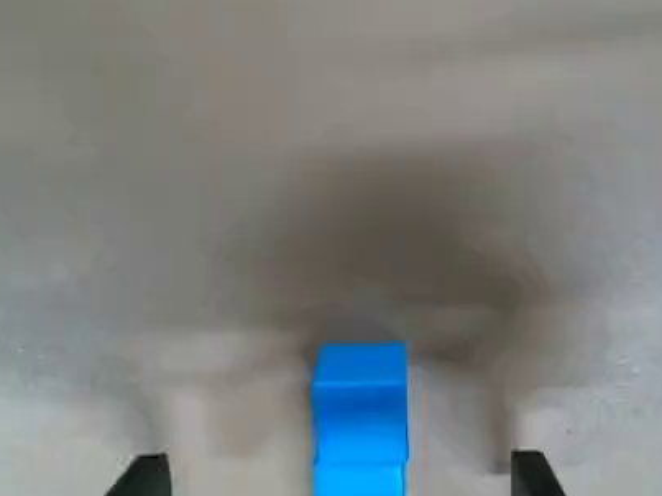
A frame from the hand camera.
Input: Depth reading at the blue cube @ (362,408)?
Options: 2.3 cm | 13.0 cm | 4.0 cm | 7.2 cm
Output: 13.0 cm
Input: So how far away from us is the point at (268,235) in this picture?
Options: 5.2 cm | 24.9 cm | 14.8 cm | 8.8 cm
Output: 14.8 cm
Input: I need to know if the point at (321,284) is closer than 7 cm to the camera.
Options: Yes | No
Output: No
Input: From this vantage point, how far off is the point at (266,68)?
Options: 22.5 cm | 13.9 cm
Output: 13.9 cm
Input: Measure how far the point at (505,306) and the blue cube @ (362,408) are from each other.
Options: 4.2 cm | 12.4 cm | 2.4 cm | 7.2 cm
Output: 4.2 cm
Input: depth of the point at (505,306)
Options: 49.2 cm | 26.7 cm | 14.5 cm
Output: 14.5 cm
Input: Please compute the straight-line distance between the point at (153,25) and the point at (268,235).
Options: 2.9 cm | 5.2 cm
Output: 5.2 cm
